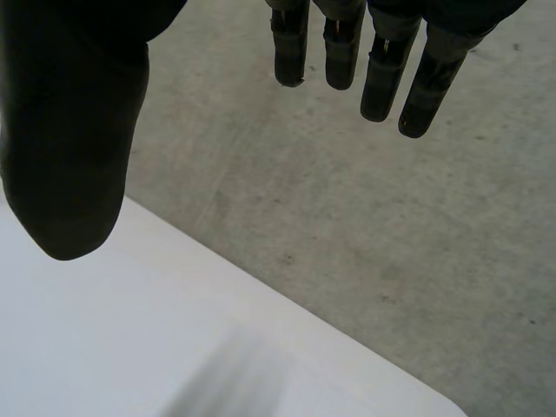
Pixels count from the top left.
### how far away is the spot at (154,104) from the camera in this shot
approx. 29.6 inches

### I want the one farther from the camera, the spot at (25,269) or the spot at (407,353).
the spot at (407,353)

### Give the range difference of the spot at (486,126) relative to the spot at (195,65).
approx. -5.1 inches

